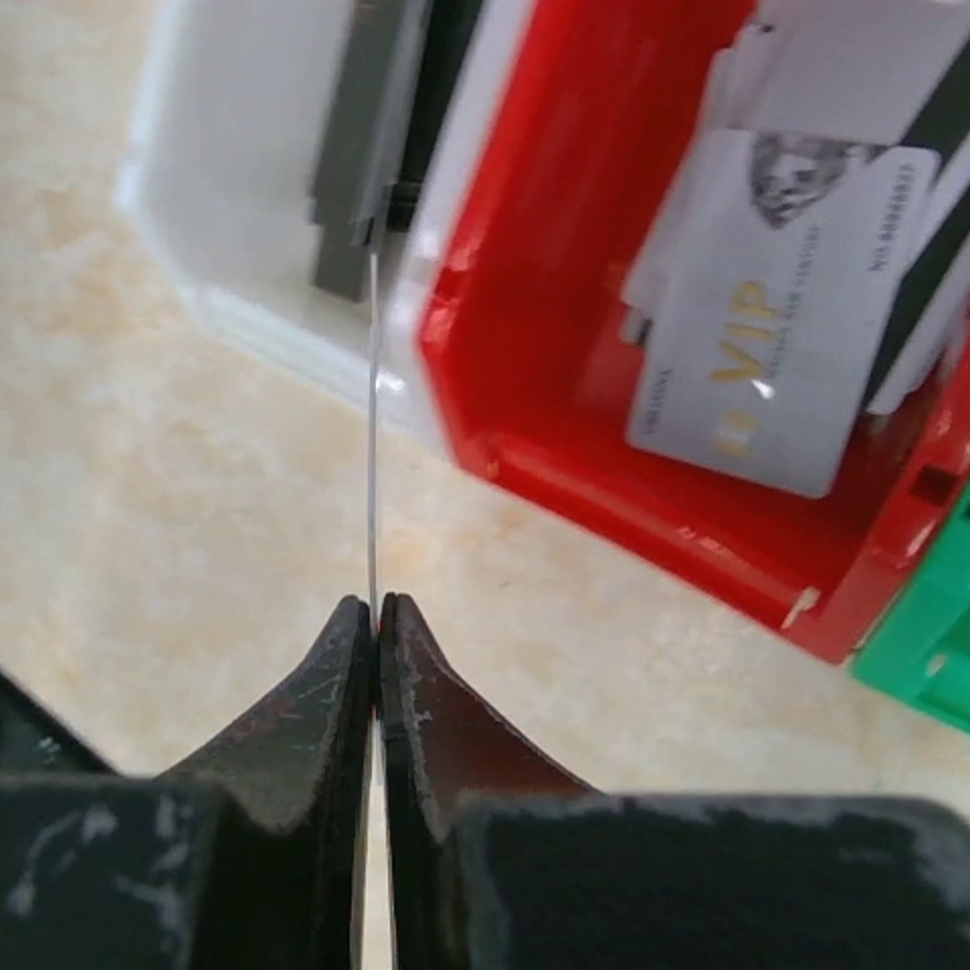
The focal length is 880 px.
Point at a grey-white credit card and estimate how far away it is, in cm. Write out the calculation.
Position in the image: (809, 203)
Edge pixels: (729, 472), (822, 137)
Apparent size = √((822 - 729)² + (472 - 137)²) = 348 px
Physical size ≈ 8.6 cm
Depth = focal length × physical size / apparent size = 880 × 8.6 / 348 = 21.7 cm
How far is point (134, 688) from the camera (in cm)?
41.7
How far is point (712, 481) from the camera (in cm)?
23.5
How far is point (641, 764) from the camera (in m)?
0.28
